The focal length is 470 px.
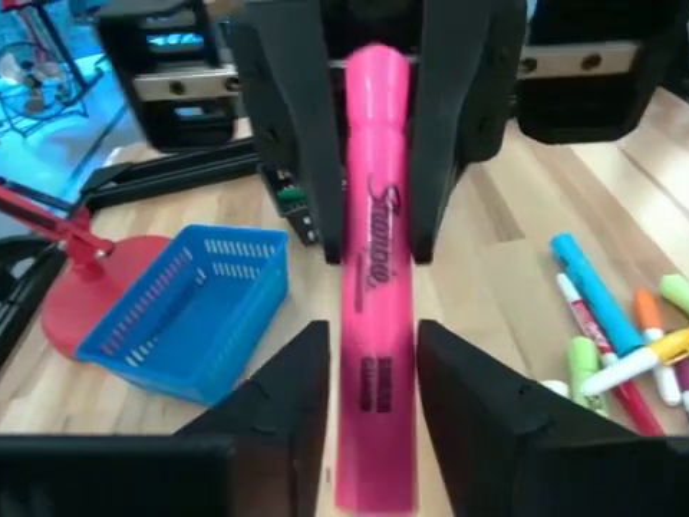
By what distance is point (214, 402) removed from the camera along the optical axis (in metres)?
0.325

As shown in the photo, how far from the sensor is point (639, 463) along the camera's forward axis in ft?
0.133

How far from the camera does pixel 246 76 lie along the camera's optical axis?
14.5 cm

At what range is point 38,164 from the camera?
9.914 feet

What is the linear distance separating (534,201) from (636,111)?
287 mm

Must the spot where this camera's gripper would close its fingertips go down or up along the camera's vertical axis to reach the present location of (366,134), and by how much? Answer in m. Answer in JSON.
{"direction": "up", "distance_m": 0.052}

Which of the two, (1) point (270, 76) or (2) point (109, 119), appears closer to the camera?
(1) point (270, 76)

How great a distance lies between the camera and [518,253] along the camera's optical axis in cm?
39.3

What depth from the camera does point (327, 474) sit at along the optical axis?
285mm

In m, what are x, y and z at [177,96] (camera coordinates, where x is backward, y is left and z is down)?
(-0.166, 0.060, -0.058)

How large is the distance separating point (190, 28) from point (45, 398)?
0.355 meters

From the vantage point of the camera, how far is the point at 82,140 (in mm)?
3182

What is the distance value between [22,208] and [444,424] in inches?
17.22

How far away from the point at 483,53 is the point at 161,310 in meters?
0.343

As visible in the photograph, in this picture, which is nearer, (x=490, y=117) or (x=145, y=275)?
(x=490, y=117)

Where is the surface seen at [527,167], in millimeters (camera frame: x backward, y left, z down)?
(-483, -188, -94)

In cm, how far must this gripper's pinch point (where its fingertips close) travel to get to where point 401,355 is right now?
1.0

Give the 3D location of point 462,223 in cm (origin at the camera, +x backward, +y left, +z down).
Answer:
(-43.7, -11.0, -3.3)

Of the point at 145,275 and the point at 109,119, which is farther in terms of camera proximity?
the point at 109,119

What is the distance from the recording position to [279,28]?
0.428ft

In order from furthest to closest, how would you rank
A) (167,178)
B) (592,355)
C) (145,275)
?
(167,178)
(145,275)
(592,355)

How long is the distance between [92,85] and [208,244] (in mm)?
4213

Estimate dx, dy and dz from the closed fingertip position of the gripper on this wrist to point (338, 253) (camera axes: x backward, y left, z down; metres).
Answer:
(0.000, 0.009, -0.021)

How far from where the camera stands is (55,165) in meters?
2.940

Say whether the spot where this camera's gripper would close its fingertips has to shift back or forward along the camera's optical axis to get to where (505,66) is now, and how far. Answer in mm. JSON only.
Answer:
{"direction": "forward", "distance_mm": 30}

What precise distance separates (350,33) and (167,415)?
11.82 inches

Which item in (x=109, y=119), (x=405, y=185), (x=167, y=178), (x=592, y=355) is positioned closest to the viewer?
(x=405, y=185)
